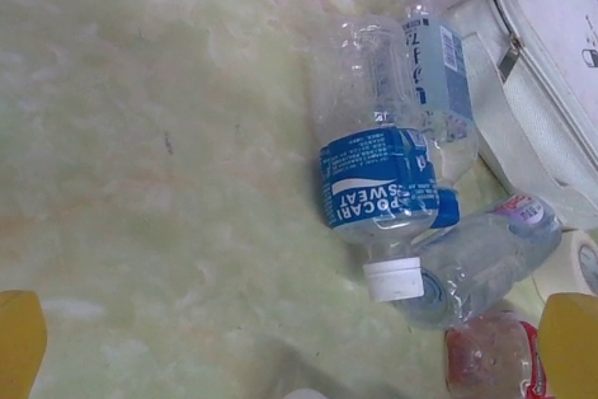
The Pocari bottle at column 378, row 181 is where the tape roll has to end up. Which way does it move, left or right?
Left
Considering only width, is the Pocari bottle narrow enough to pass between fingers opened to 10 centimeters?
Yes
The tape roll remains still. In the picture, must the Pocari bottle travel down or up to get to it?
Down
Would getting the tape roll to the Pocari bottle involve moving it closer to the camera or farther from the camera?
Closer
